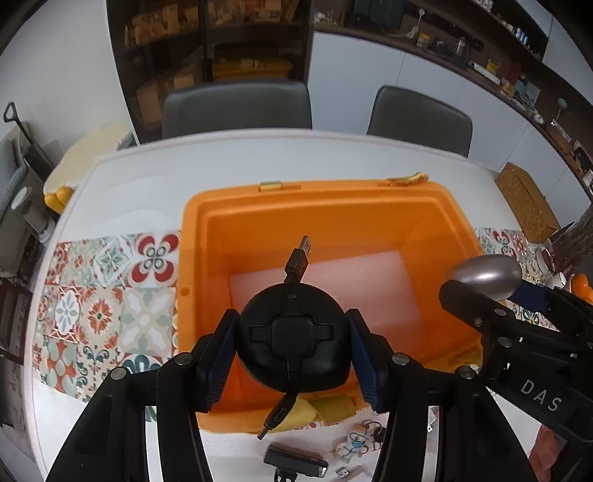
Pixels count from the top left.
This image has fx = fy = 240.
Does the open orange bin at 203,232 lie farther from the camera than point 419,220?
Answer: No
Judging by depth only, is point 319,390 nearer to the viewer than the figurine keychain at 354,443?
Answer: Yes
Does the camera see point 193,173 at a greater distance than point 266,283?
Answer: Yes
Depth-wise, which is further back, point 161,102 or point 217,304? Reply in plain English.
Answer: Looks like point 161,102.
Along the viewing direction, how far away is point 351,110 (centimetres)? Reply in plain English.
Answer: Point 351,110 sits about 92.4 cm away.
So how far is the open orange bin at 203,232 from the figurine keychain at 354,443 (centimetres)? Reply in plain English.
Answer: 27.6 cm or so.
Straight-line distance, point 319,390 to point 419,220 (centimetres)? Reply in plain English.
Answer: About 25.9 cm apart.
